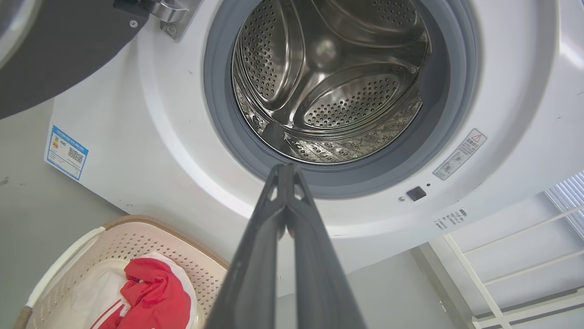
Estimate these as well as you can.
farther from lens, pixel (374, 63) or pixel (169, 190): Pixel (374, 63)
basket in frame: Yes
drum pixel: (328, 84)
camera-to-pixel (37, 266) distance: 36.1 cm
